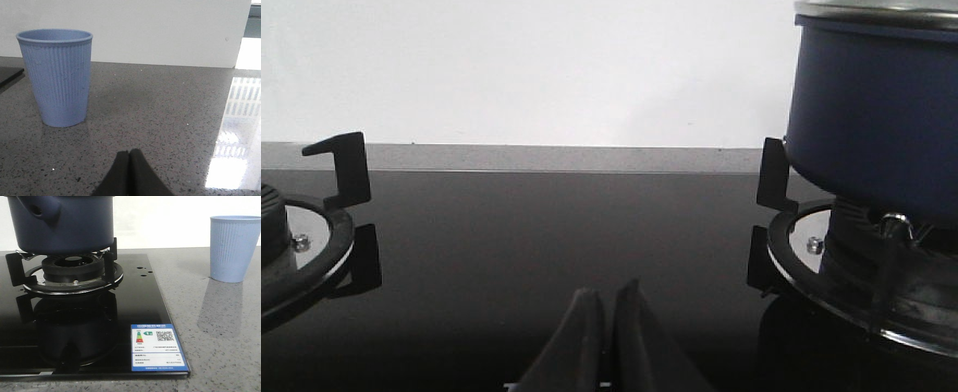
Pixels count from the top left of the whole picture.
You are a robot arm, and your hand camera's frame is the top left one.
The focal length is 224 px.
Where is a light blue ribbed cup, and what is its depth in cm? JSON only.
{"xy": [55, 76], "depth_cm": 24.1}
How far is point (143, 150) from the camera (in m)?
0.248
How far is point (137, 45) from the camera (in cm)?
54.2
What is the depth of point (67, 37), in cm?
29.2
